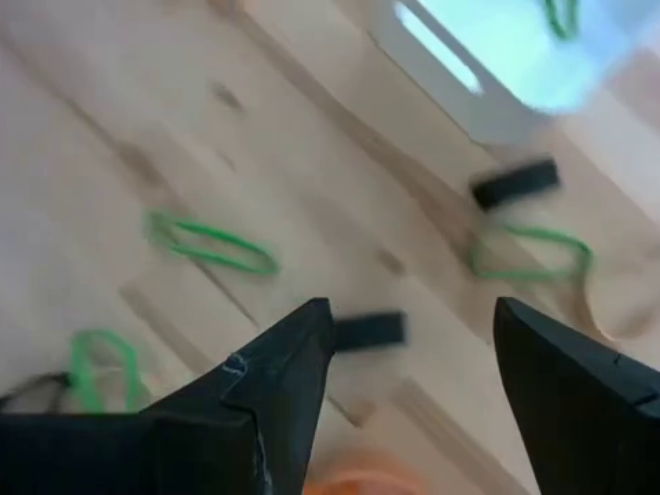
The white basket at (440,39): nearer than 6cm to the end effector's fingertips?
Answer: nope
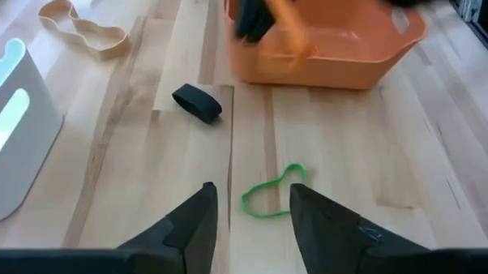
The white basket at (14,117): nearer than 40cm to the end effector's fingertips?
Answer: yep
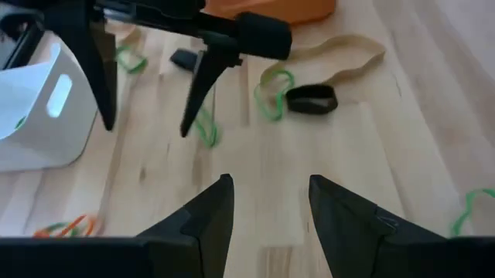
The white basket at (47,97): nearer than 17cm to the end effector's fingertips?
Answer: nope
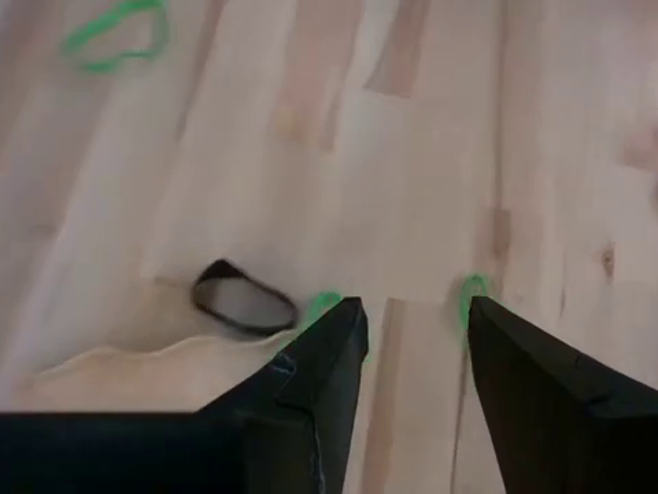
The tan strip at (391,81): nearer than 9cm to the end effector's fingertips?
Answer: nope
